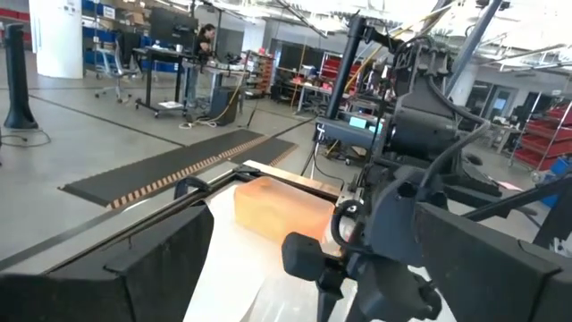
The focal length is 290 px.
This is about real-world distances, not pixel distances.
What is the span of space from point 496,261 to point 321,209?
0.565 metres

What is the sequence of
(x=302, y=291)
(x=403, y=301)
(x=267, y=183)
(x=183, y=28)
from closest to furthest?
1. (x=403, y=301)
2. (x=302, y=291)
3. (x=267, y=183)
4. (x=183, y=28)

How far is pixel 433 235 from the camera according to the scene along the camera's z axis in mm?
94

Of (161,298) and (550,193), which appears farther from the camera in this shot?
(550,193)

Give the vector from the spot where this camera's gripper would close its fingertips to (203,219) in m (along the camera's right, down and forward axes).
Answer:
(-0.038, -0.001, -0.014)

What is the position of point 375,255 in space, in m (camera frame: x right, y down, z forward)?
(0.090, 0.094, 0.298)

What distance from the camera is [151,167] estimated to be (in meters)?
2.804

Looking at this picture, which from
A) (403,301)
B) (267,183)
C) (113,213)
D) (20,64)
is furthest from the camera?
(20,64)

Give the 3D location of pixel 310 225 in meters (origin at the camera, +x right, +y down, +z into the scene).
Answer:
(0.042, 0.119, 0.559)

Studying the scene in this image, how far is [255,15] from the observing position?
501.5 centimetres

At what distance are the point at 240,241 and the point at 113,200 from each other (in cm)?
199.8

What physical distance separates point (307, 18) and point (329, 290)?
5.394 meters

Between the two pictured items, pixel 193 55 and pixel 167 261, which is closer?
pixel 167 261

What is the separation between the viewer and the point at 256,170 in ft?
2.851

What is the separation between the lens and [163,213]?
1.924ft

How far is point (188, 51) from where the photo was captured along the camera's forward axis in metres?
4.370

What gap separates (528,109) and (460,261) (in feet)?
19.565

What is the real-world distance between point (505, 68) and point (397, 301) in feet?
19.031

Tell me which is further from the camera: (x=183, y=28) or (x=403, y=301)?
(x=183, y=28)

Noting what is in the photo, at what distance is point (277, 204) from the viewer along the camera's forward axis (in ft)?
2.046

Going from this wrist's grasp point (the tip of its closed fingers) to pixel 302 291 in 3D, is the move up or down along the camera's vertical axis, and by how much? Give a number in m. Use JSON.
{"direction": "down", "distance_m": 0.188}

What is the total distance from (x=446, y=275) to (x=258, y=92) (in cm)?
547.7

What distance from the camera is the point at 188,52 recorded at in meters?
4.388

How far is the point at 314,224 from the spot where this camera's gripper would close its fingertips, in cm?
46.7

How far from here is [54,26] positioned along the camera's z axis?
14.266 ft

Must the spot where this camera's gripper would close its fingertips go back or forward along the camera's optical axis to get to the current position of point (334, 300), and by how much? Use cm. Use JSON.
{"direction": "forward", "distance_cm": 19.7}

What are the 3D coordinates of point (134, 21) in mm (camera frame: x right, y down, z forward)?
(-2381, -2190, 4428)
